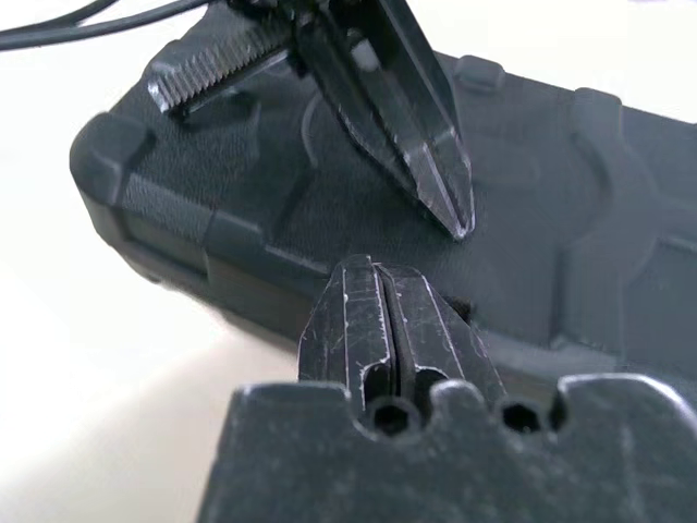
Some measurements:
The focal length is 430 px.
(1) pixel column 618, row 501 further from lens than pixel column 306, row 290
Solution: no
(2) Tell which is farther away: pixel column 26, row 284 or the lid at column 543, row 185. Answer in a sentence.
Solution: It's pixel column 26, row 284.
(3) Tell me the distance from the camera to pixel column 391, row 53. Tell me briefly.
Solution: 11.7 centimeters.
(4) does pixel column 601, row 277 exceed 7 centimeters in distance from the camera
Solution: yes
